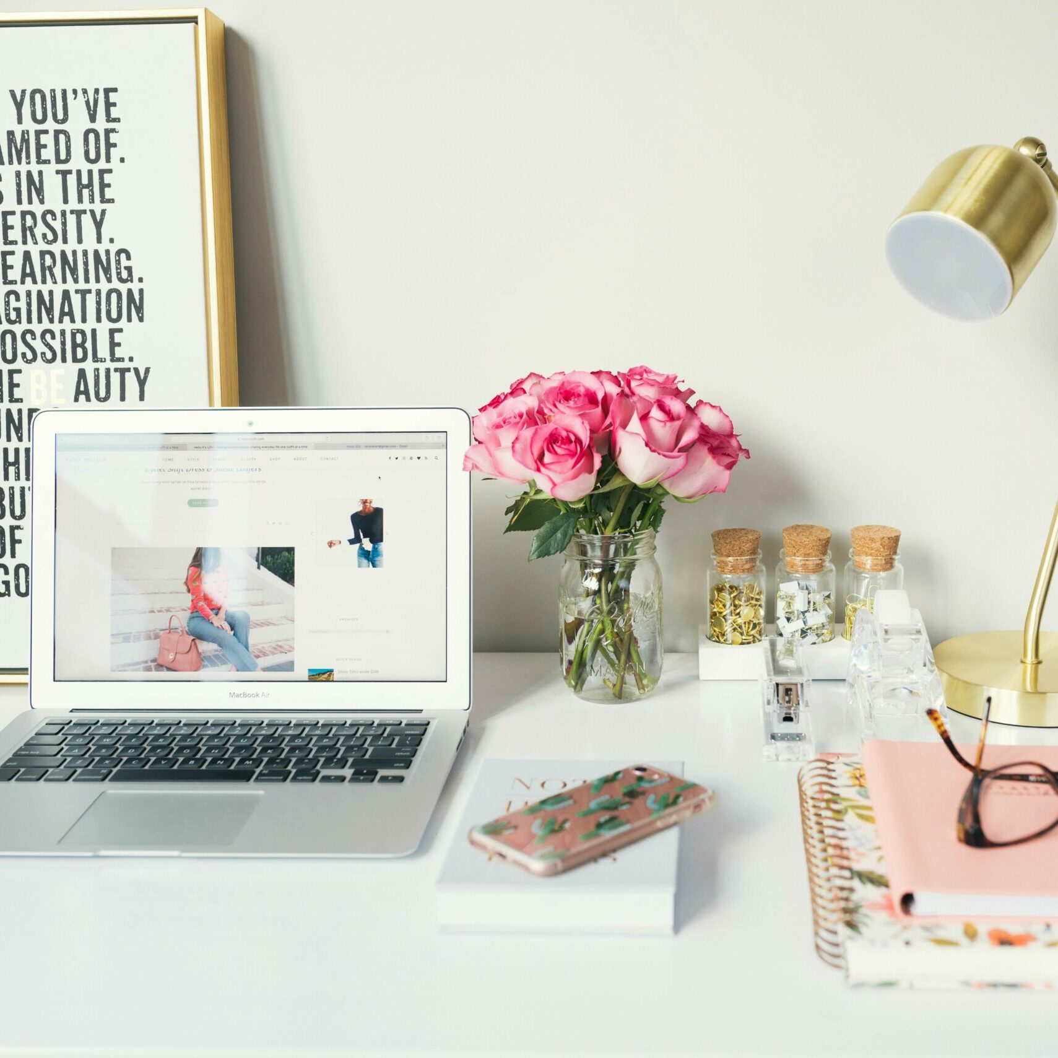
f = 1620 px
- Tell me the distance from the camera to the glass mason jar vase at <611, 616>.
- 1.31 m
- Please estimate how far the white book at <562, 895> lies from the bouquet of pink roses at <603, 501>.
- 0.40 m
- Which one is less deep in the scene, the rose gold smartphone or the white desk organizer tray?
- the rose gold smartphone
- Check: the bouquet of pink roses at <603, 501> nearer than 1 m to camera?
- no
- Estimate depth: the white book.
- 1.00 m
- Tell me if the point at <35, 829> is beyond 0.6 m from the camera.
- yes
